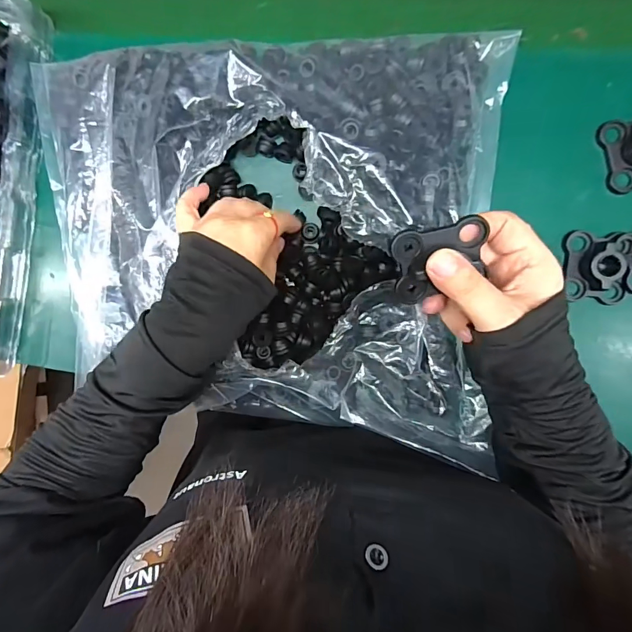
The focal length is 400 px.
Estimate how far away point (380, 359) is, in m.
0.318
